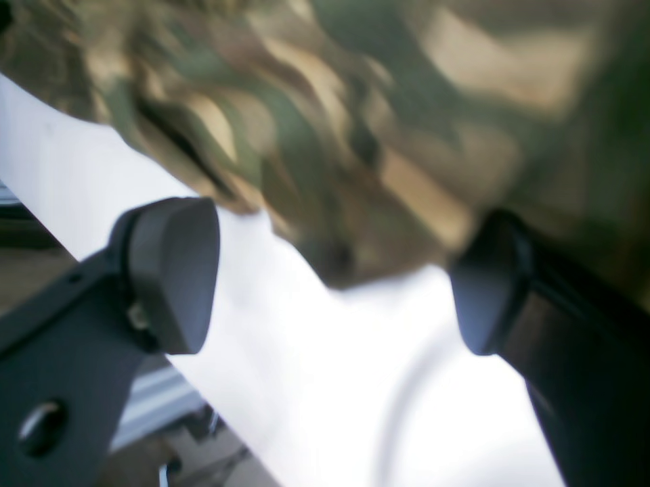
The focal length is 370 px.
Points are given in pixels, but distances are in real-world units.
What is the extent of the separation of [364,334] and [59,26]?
1.075ft

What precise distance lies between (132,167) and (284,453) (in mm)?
203

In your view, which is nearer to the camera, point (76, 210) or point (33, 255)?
point (76, 210)

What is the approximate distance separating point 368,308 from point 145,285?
0.089 m

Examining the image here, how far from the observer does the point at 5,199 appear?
2.880 ft

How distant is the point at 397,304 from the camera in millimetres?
135

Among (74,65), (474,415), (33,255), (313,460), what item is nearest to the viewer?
(474,415)

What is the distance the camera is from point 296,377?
7.19 inches

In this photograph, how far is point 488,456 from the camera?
0.129 m

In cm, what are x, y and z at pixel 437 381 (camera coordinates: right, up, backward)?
(4.2, -5.1, -13.8)

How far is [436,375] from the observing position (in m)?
0.138

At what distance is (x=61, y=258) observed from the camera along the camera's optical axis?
3.131ft

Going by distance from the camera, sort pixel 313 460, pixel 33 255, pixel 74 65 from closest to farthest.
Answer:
pixel 313 460 → pixel 74 65 → pixel 33 255

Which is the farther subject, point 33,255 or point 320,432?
point 33,255

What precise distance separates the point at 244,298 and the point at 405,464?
0.109 meters

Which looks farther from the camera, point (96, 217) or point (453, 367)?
point (96, 217)

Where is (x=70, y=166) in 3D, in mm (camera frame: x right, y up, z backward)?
(-213, 65, -313)

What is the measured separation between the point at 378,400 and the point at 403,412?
1.1 cm

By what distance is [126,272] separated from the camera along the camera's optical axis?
73mm

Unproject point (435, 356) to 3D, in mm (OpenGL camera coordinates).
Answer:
(41, -42, -137)

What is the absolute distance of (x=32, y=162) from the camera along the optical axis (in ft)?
1.198

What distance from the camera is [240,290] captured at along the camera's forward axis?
0.199 meters

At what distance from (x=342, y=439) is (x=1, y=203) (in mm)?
1058
